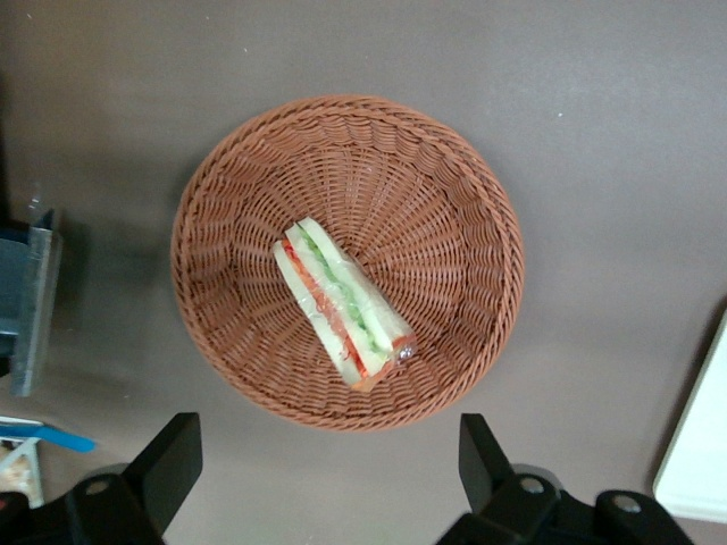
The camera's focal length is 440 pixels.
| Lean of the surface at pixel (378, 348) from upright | 46° |
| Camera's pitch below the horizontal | 72° |
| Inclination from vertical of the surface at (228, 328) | 32° |
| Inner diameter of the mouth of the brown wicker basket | 27.5 cm |
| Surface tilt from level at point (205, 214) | 58° |
